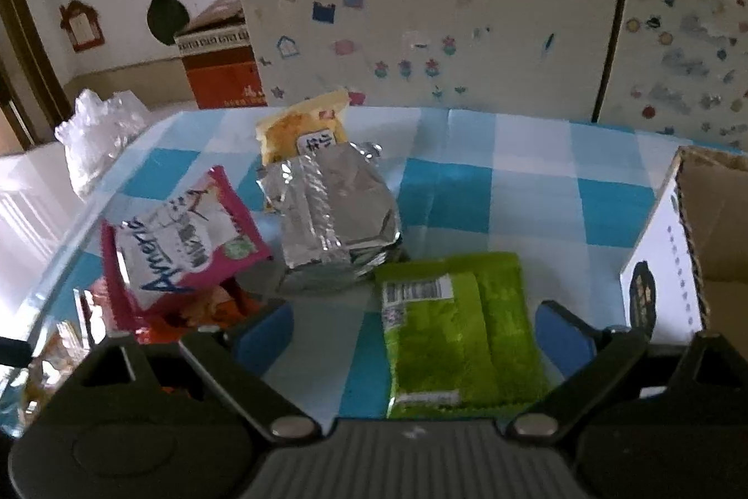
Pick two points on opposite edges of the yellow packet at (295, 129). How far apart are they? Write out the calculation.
True span ≈ 5.7 cm
Opposite edges: (259, 142), (341, 115)
Apparent span = √((341 − 259)² + (142 − 115)²) = 86 px
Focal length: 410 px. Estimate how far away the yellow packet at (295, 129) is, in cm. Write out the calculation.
Distance from the camera = focal length × true span / apparent span = 410 × 5.7 / 86 = 27.2 cm
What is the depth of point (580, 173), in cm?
25.0
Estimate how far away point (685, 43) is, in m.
0.226
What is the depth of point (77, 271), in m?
0.210
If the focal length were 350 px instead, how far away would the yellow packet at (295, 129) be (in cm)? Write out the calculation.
Distance from the camera = focal length × true span / apparent span = 350 × 5.7 / 86 = 23.2 cm
